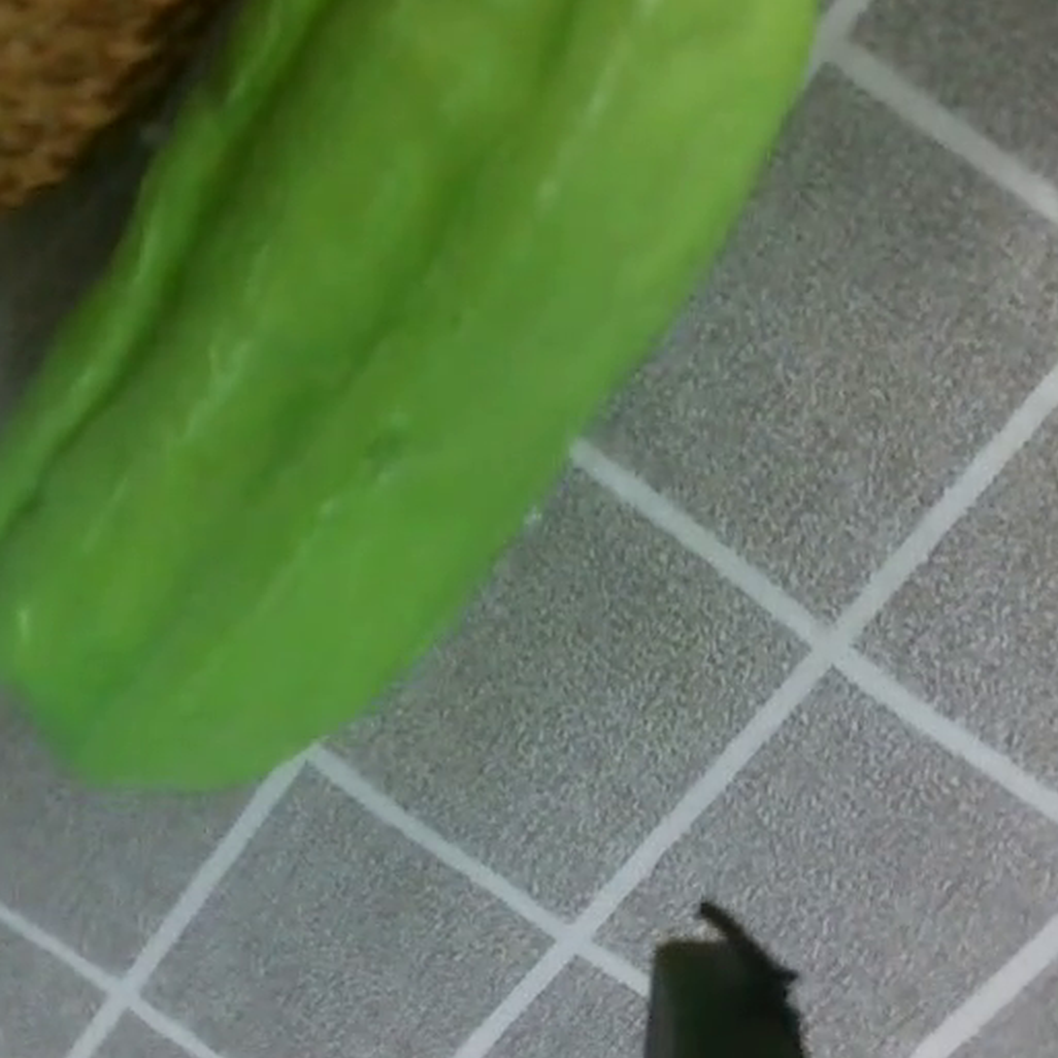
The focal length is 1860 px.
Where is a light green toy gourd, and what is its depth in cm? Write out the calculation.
Position in the image: (463, 159)
Opposite edges: (167, 143), (604, 397)
Apparent size = √((604 - 167)² + (397 - 143)²) = 505 px
True size ≈ 4.5 cm
Depth = focal length × true size / apparent size = 1860 × 4.5 / 505 = 16.6 cm
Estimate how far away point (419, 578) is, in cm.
16.9
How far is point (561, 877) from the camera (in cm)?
21.3
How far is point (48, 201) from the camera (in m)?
0.210
